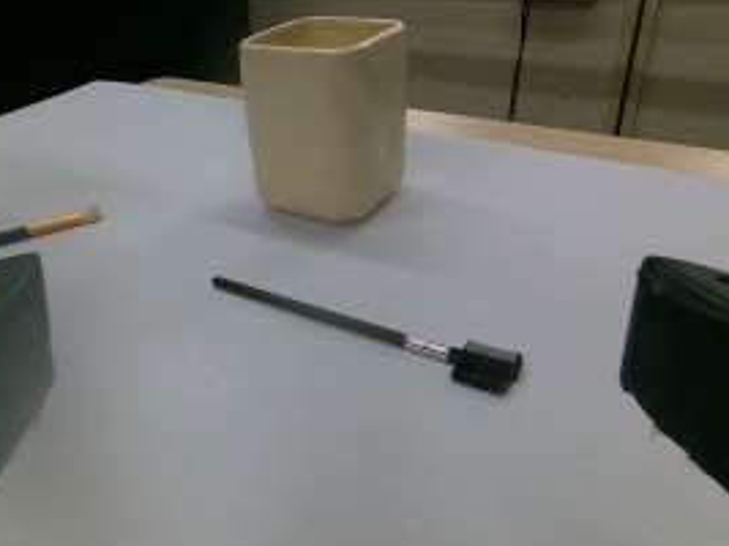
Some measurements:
Q1. The cream square cup near (326,118) — how wide is it in reality? [centimeters]
A1. Looks like 9.8 cm.

Q2. Next, the distance between the cream square cup near (326,118) and the orange ferrule near (55,225). [centimeters]
A2. Roughly 19.9 cm.

